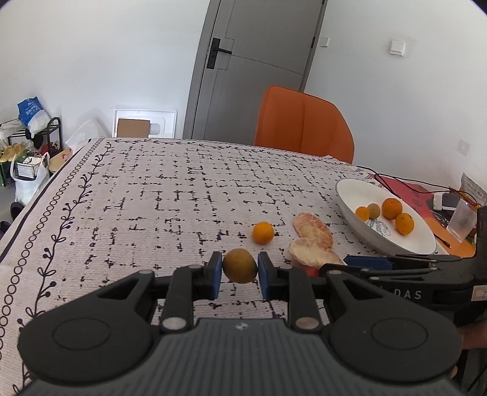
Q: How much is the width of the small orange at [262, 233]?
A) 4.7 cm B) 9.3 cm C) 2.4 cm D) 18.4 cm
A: C
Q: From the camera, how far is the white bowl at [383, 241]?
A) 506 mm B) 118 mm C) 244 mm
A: C
